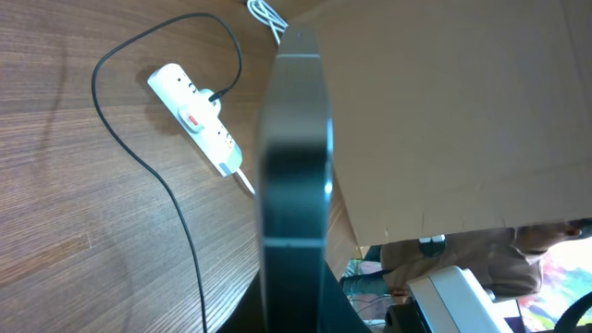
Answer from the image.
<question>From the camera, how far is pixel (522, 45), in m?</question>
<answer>around 0.697 m</answer>
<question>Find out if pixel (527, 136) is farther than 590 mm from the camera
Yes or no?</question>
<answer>yes</answer>
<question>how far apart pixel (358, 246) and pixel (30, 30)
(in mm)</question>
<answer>around 968 mm</answer>
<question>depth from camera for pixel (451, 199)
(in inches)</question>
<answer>around 34.2 in</answer>
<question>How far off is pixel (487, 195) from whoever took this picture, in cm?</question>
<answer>around 82.7 cm</answer>
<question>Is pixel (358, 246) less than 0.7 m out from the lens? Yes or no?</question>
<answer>no</answer>
